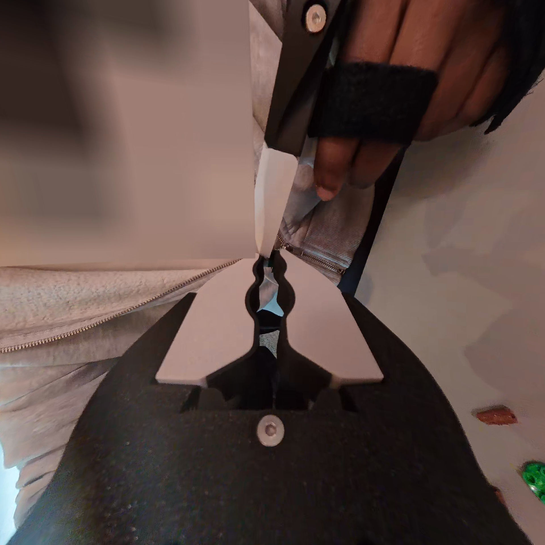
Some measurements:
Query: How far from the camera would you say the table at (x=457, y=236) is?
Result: It's 144 mm away.
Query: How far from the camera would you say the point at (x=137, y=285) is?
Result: It's 219 mm away.
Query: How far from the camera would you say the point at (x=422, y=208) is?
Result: It's 164 mm away.
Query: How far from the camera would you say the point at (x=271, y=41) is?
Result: It's 189 mm away.
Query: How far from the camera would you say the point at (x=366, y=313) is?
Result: It's 85 mm away.
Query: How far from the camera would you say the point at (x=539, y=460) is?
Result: It's 106 mm away.
